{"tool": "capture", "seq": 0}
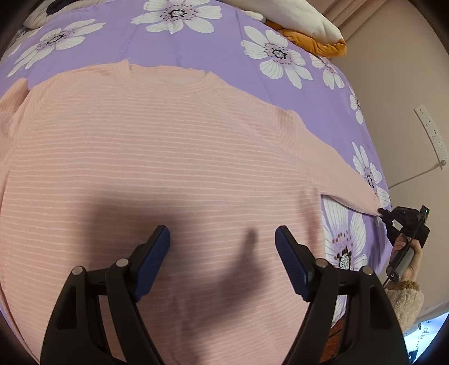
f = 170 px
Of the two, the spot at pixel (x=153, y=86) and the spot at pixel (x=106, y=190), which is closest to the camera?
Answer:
The spot at pixel (x=106, y=190)
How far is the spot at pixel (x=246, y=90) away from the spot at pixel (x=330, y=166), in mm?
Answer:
191 millimeters
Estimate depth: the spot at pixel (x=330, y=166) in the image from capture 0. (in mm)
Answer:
255 millimeters
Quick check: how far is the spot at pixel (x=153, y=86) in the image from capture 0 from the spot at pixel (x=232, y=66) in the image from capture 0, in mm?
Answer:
174 millimeters
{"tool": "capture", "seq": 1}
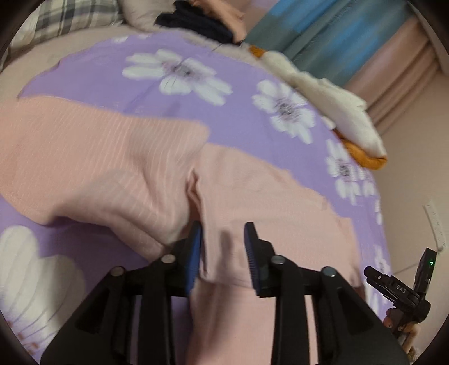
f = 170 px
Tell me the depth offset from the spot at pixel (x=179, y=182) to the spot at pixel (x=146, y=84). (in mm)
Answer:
83 millimeters
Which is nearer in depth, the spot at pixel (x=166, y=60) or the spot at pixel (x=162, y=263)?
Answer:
The spot at pixel (x=162, y=263)
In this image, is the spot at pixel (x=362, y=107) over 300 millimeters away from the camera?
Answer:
Yes
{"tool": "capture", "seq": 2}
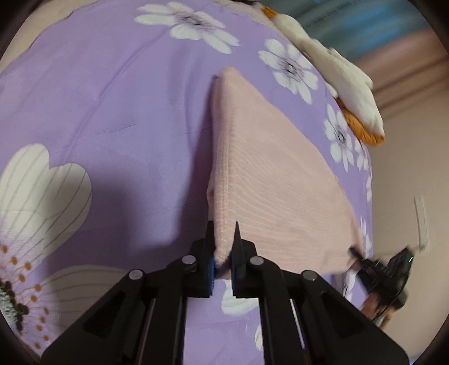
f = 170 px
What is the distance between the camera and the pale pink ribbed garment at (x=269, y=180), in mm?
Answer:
183 millimeters
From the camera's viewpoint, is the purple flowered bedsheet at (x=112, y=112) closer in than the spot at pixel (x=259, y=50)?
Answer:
Yes
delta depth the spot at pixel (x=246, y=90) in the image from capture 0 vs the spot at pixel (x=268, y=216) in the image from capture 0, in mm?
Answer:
88 millimeters
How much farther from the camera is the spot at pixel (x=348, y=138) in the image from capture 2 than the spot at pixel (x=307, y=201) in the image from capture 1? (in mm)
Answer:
297 millimeters
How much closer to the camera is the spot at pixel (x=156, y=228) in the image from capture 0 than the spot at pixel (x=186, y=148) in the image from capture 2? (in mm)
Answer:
49 millimeters
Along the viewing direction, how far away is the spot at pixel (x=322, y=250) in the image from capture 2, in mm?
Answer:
227 millimeters
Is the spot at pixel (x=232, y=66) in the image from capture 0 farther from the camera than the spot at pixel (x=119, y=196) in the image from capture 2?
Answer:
Yes
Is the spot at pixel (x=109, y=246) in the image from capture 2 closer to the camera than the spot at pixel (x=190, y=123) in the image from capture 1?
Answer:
Yes
